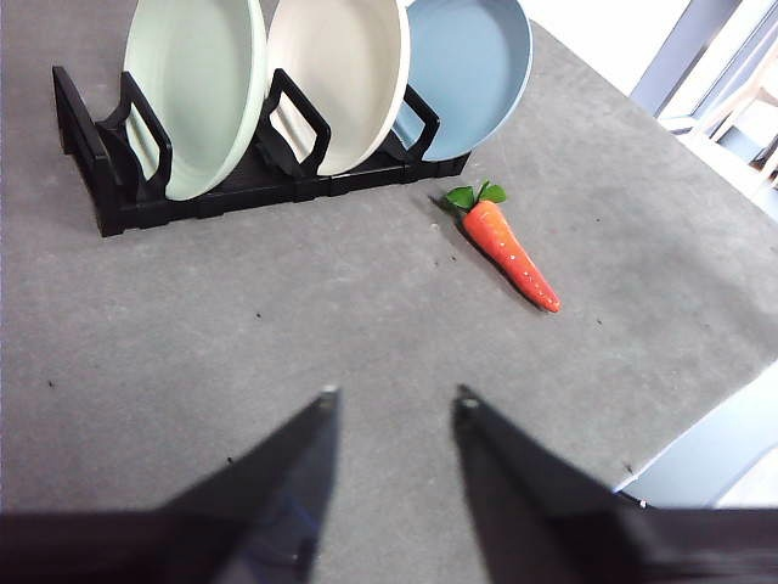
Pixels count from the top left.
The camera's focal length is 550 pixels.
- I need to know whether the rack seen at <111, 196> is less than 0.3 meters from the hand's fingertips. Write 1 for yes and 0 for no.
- 0
